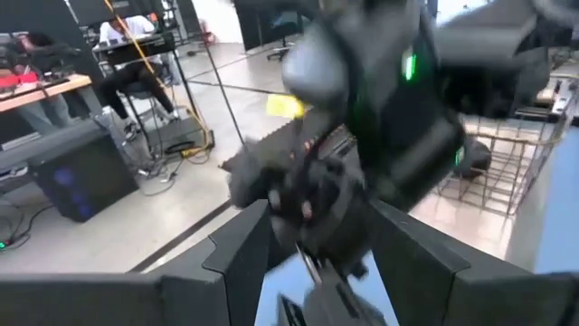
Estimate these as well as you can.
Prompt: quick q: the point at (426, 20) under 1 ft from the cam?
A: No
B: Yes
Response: B

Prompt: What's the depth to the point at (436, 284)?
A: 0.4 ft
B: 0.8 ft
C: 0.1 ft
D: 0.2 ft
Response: D

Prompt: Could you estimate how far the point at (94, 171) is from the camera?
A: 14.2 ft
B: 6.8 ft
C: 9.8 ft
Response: B

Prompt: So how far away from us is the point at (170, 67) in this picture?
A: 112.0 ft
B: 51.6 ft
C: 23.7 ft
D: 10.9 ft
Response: D

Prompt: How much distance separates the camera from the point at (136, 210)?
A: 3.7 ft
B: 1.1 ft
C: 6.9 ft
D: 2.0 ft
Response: C

